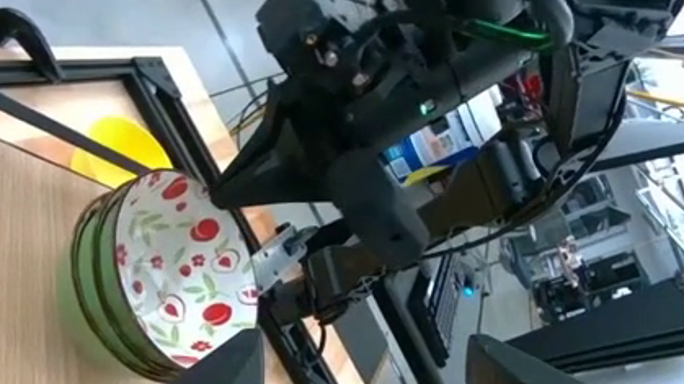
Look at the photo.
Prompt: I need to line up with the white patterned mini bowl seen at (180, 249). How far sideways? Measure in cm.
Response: 10 left

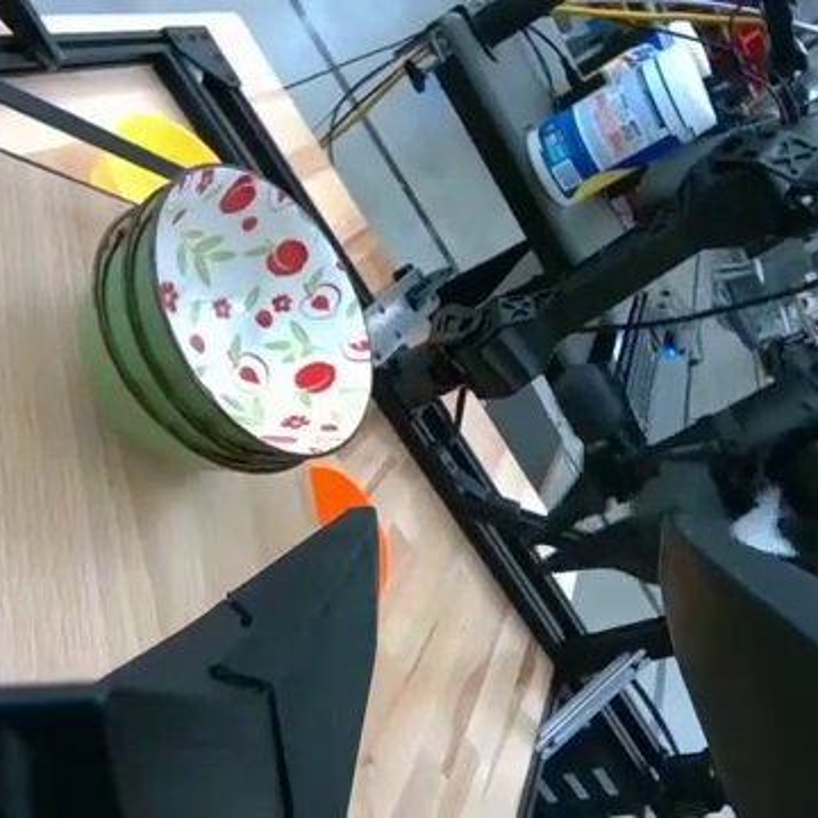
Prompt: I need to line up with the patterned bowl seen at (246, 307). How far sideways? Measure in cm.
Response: 11 left

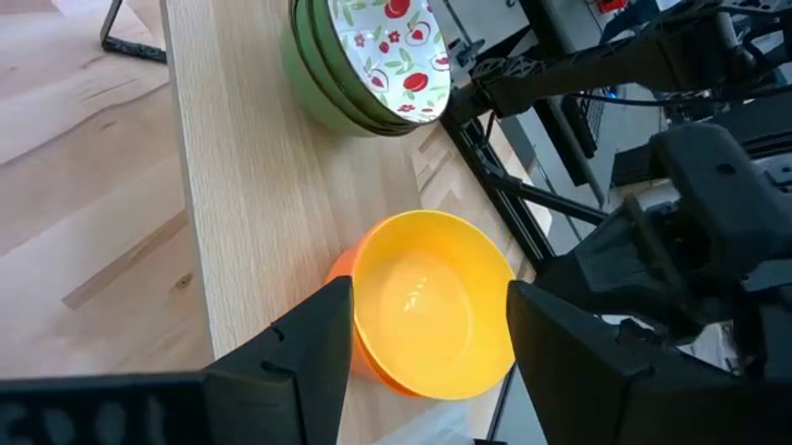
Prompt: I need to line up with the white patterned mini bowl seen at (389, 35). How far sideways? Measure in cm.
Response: 2 left

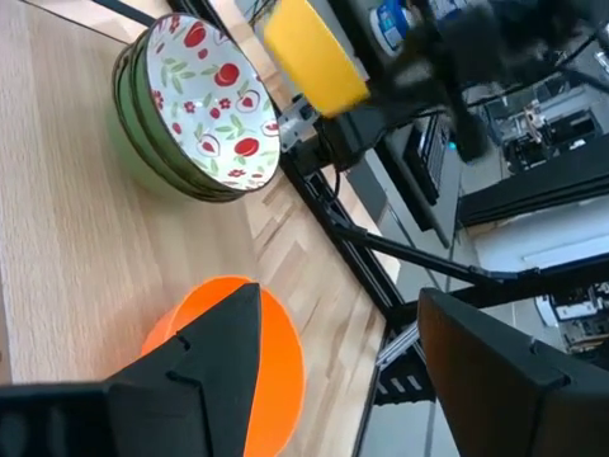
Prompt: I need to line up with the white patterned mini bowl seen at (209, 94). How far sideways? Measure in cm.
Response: 8 left

